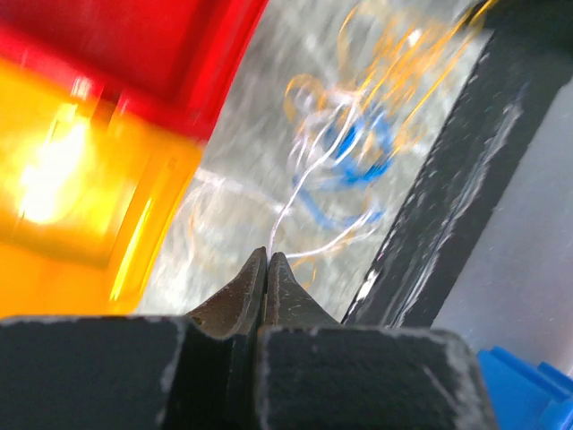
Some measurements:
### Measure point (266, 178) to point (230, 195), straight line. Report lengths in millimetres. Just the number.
31

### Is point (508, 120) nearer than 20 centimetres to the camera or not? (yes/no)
No

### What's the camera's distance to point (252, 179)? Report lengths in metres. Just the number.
0.270

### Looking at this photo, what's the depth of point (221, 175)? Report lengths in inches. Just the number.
10.2

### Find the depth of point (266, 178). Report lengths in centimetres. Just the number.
27.4

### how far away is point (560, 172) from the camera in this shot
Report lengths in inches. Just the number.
16.0

